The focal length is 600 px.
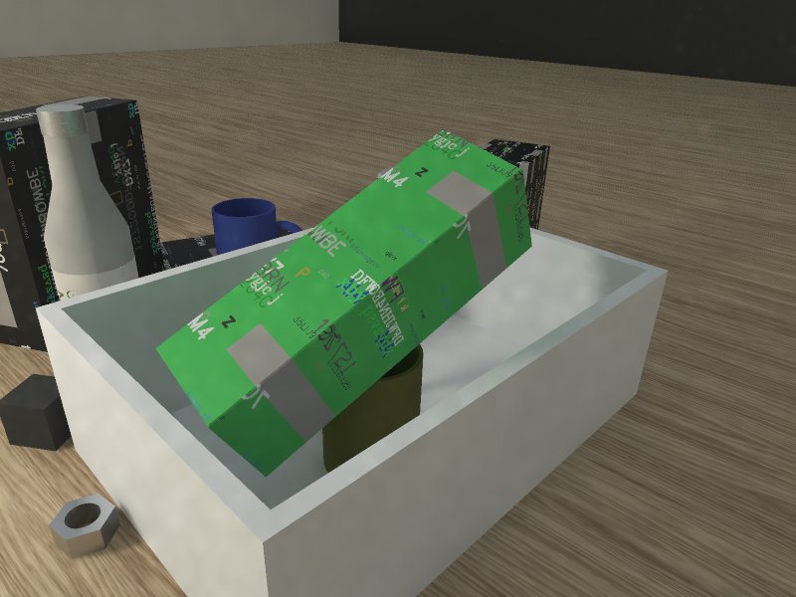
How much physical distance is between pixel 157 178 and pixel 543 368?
92.2 cm

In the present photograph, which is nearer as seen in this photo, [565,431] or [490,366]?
[565,431]

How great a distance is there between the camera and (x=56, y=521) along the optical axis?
0.363 m

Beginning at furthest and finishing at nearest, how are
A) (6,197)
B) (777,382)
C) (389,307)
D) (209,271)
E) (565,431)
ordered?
(777,382)
(6,197)
(209,271)
(565,431)
(389,307)

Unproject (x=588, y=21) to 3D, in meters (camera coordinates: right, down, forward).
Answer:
(0.976, -1.420, 3.053)

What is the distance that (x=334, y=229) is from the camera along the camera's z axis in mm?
354

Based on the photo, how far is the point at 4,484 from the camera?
41.2cm

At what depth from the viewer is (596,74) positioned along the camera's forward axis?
2.808 metres

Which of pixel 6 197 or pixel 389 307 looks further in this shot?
pixel 6 197

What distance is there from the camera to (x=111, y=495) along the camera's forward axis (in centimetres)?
40.1

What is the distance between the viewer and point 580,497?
417 millimetres

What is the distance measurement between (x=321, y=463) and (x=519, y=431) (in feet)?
0.496

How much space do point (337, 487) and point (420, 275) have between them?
0.129 m

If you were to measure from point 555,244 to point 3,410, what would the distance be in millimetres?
454

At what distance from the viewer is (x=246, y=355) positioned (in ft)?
1.028

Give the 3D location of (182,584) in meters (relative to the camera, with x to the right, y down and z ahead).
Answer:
(-0.123, 0.163, 0.339)

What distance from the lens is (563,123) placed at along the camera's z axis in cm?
166.3
